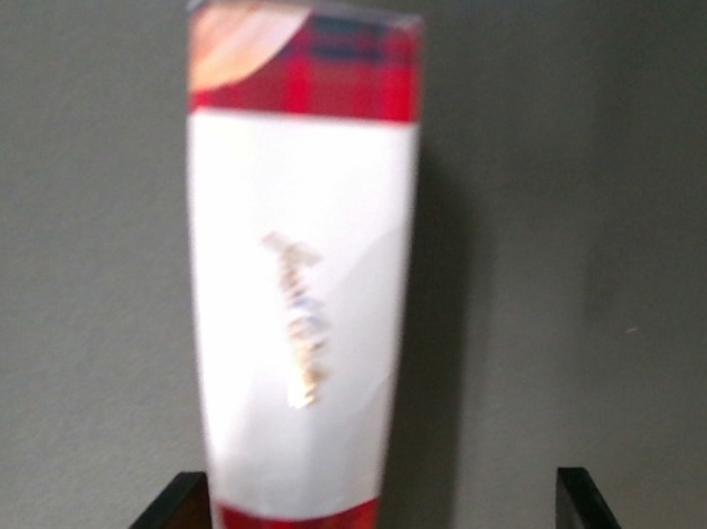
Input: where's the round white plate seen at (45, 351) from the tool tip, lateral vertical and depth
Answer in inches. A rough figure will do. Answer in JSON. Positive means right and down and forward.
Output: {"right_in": null, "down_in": null, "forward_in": null}
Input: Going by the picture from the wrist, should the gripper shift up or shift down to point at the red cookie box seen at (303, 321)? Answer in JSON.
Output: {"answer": "up"}
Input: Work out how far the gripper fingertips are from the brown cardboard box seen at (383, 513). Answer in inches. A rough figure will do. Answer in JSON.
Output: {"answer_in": null}
